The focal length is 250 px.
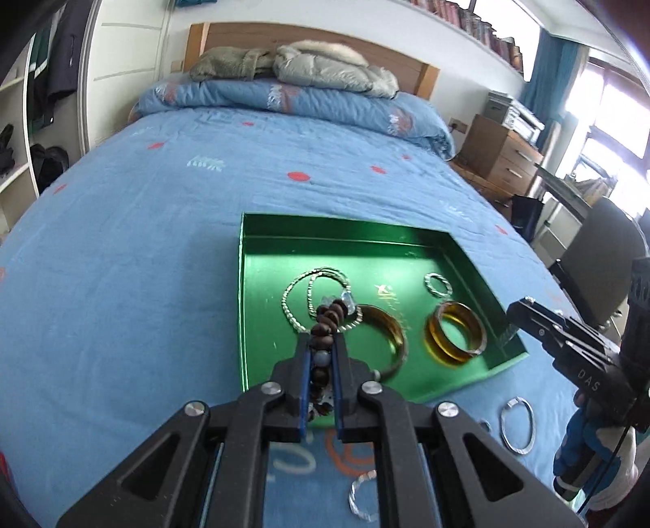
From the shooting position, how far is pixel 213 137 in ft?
1.715

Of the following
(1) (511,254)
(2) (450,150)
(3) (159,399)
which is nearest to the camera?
(3) (159,399)

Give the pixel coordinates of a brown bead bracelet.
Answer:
(325,321)

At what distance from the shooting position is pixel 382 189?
0.485m

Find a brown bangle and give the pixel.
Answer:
[392, 337]

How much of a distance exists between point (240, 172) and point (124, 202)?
0.207 metres

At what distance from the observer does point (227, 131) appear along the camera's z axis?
57.8 cm

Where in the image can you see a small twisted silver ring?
(438, 284)

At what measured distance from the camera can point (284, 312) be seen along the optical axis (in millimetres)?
220

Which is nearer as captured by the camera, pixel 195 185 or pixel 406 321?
pixel 406 321

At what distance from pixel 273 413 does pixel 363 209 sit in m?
0.371

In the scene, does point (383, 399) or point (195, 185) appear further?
point (195, 185)

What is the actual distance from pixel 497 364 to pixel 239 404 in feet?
0.950

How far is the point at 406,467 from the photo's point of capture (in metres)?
0.040

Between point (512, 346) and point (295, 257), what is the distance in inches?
11.15

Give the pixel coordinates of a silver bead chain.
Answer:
[301,293]

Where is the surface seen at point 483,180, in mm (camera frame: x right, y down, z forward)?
(1079, -621, 1323)

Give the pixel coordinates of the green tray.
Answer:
[244, 284]

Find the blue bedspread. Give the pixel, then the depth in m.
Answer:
[122,264], 0.209 m

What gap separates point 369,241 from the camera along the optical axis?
1.059 ft

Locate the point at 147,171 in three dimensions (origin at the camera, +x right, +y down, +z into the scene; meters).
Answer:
(-0.326, -0.192, 0.355)

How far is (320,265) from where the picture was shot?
0.897ft

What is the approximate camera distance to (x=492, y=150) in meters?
1.240
